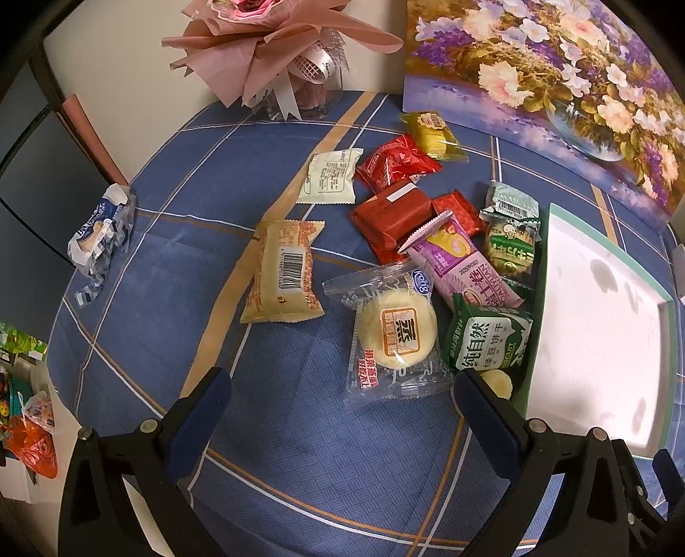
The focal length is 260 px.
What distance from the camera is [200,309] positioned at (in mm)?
236

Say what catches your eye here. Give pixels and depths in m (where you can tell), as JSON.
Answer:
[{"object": "green biscuit pack", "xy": [488, 342], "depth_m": 0.156}, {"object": "purple roll pack", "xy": [463, 270], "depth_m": 0.187}, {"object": "tan barcoded pack", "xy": [284, 274], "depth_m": 0.200}, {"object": "clear wrapper", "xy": [395, 337]}, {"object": "blue plaid worktop", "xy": [141, 300], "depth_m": 0.250}]

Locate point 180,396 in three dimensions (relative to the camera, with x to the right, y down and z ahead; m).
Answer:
(-0.151, 0.097, 0.200)

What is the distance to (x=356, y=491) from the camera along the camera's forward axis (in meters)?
0.158

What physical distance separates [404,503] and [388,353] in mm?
124

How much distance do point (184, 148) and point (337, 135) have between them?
1.043 feet

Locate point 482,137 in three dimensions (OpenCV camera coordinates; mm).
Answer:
(220, -244, 313)

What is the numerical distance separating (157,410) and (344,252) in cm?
24.7

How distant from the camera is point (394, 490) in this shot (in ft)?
0.509

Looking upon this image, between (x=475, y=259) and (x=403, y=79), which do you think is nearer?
(x=475, y=259)

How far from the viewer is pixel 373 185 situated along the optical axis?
0.259 metres

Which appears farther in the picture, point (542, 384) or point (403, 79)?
point (403, 79)

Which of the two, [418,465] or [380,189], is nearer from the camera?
[418,465]

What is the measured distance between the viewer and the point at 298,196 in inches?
11.16

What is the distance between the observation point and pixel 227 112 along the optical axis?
1.425 ft

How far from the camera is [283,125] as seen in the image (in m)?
0.365

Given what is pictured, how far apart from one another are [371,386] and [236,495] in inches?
5.99

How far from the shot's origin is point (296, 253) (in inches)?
8.25
